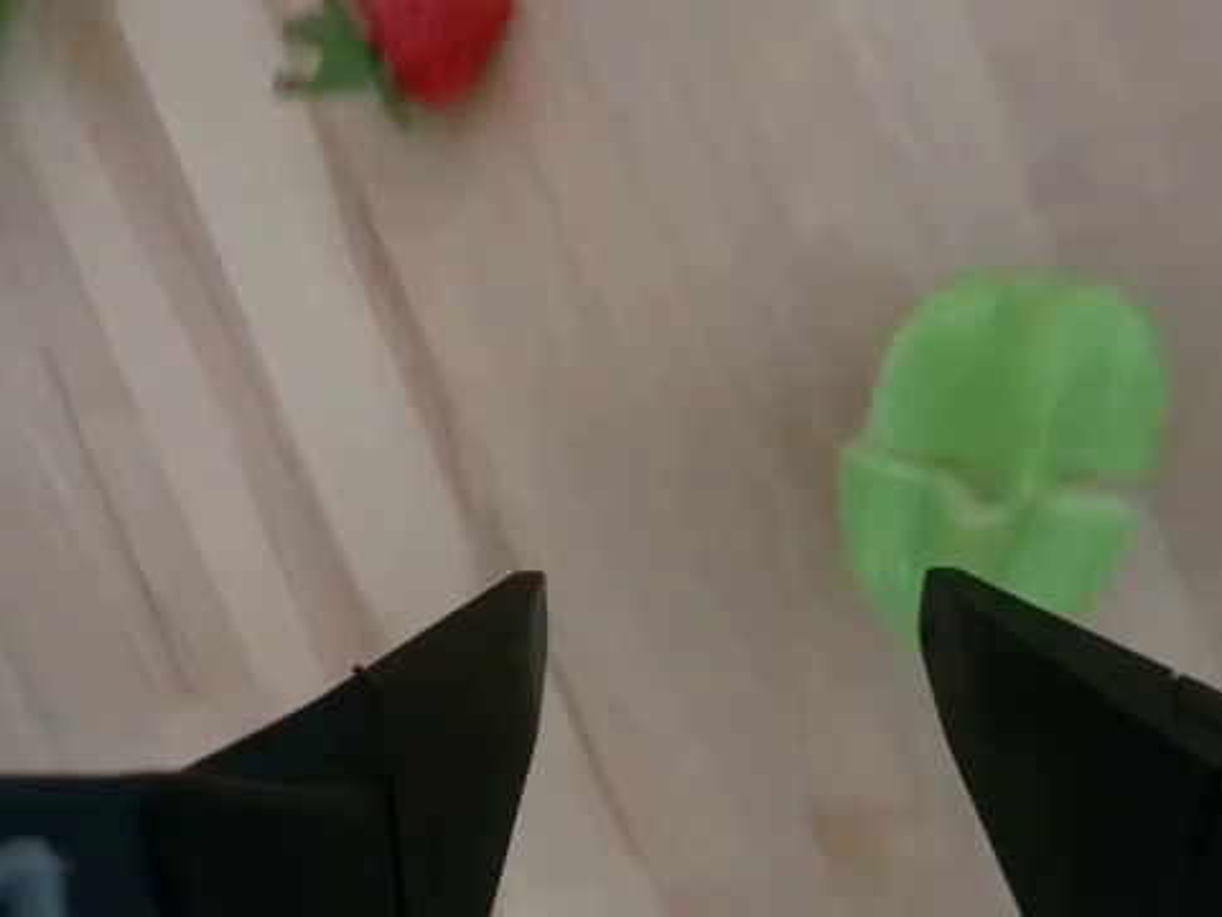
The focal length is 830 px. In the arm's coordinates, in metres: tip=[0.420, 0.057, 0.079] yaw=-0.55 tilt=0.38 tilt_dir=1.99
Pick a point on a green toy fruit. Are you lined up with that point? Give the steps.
Green toy fruit: at (1001, 449)
Spot straight below the gripper: (812, 495)
Offset right in the image ≈ 0.036 m
Offset up in the image ≈ 0.016 m
Image right, in the arm's axes = (cos(yaw), sin(yaw)) = (cos(-0.55), sin(-0.55)) = (0.853, -0.523)
Image up, in the arm's axes = (-sin(yaw), cos(yaw)) = (0.523, 0.853)
Move = offset right × image right + offset up × image up = 0.036 × (0.853, -0.523) + 0.016 × (0.523, 0.853) = (0.039, -0.005) m
Target = tip + move = (0.420, 0.057) + (0.039, -0.005) = (0.459, 0.052) m
Length of the move = √(0.039² + (-0.005)²) = 0.039 m
Lined up (within 0.02 m)? 0.039 ≥ 0.02, so no
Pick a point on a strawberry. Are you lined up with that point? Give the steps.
Strawberry: at (403, 47)
Spot straight below the gripper: (812, 495)
Offset right in the image ≈ -0.081 m
Offset up in the image ≈ 0.094 m
Image right, in the arm's axes = (cos(yaw), sin(yaw)) = (cos(-0.55), sin(-0.55)) = (0.853, -0.523)
Image up, in the arm's axes = (-sin(yaw), cos(yaw)) = (0.523, 0.853)
Move = offset right × image right + offset up × image up = -0.081 × (0.853, -0.523) + 0.094 × (0.523, 0.853) = (-0.020, 0.123) m
Target = tip + move = (0.420, 0.057) + (-0.020, 0.123) = (0.400, 0.180) m
Length of the move = √((-0.020)² + 0.123²) = 0.125 m
Lined up (within 0.02 m)? 0.125 ≥ 0.02, so no
